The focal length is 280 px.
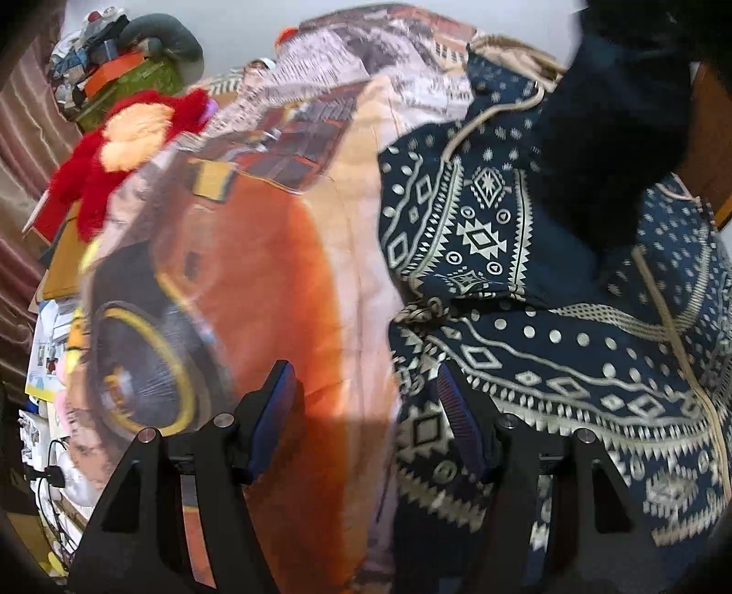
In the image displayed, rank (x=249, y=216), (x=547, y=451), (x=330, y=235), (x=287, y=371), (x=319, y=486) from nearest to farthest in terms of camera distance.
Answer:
(x=547, y=451)
(x=287, y=371)
(x=319, y=486)
(x=249, y=216)
(x=330, y=235)

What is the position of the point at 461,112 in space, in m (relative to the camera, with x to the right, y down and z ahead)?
(0.098, -0.191, 0.237)

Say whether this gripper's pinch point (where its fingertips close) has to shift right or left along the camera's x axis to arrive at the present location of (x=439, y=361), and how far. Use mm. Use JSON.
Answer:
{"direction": "right", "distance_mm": 42}

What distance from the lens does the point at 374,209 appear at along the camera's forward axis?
20.8 cm

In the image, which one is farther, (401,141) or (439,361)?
(401,141)

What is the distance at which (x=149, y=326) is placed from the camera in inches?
4.40

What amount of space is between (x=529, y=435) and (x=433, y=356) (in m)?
0.10

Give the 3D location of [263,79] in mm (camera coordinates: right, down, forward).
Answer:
(-142, -293, 279)

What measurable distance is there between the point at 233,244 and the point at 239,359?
0.207 ft

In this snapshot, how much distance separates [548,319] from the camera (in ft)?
0.51

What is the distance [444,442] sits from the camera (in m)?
0.13

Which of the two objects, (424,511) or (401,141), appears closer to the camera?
(424,511)

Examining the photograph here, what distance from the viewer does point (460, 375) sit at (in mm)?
100

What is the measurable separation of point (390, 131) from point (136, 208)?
232 millimetres

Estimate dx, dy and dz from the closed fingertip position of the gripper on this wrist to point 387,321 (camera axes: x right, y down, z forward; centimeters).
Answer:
(1.3, -1.7, 4.7)

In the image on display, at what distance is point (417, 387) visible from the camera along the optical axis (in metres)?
0.15

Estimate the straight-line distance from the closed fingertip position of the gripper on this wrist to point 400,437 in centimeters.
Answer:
5.1

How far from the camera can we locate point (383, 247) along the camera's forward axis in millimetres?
195

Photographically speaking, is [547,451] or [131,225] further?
[131,225]

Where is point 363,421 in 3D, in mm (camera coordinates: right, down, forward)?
(-3, 74, 152)

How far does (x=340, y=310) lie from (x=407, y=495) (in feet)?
0.38

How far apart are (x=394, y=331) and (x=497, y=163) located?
0.612ft

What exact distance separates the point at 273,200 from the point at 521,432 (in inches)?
6.92

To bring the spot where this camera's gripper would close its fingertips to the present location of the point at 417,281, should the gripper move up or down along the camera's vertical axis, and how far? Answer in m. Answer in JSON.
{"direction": "up", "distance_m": 0.043}

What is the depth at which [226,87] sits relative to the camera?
535 millimetres

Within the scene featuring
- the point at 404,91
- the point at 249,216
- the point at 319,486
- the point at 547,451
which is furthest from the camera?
the point at 404,91

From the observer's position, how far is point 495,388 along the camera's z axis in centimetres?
14.2
